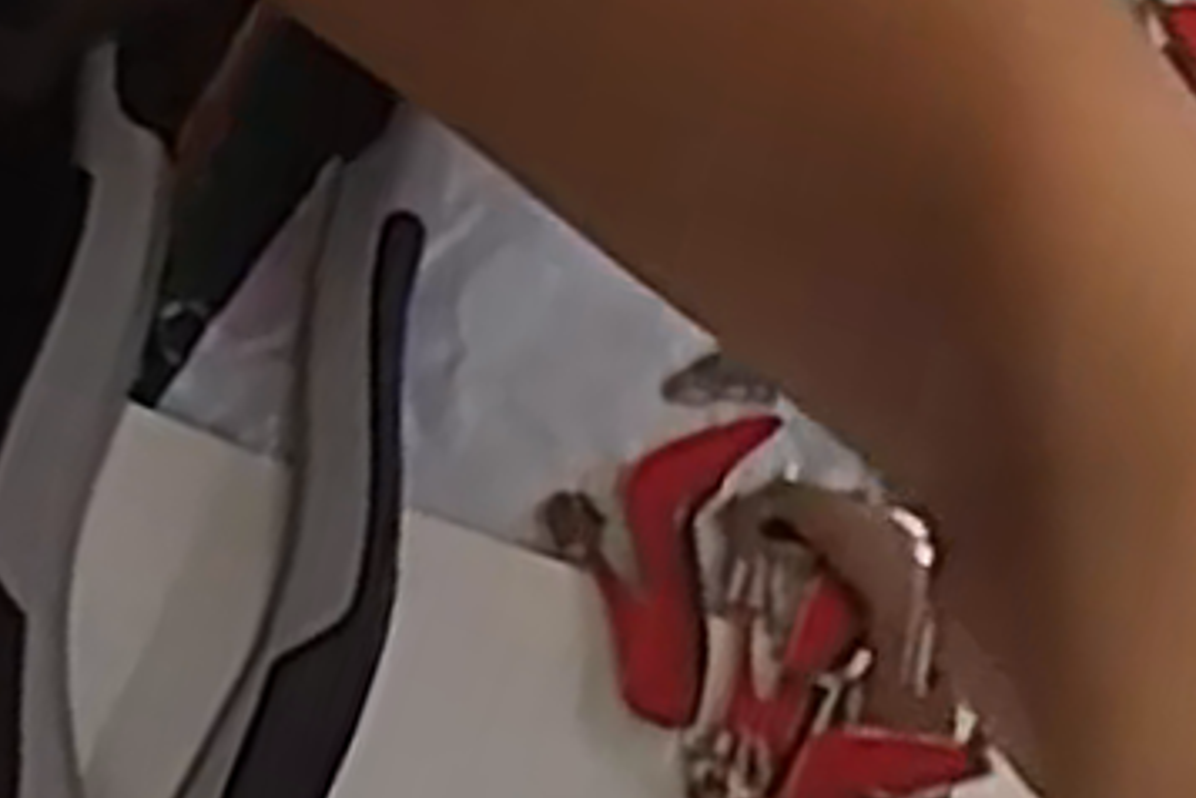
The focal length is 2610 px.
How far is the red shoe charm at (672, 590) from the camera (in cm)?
34.5
